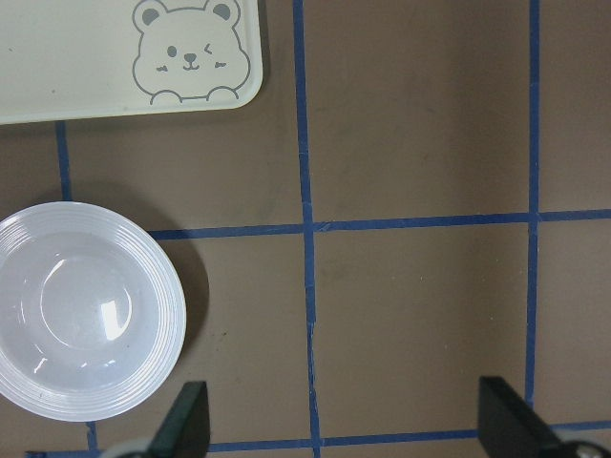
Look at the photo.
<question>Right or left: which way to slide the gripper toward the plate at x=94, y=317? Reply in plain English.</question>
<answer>I'm going with left.</answer>
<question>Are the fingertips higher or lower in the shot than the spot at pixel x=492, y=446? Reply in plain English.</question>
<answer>The fingertips are higher in the shot.</answer>
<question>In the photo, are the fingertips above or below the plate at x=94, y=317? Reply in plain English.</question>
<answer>In the photo, the fingertips are below the plate at x=94, y=317.</answer>
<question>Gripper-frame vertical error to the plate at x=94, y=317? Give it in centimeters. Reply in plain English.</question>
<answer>It's 6.9 cm down in the gripper's frame.</answer>
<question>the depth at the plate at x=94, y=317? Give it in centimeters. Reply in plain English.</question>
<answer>Depth: 46.9 cm.</answer>
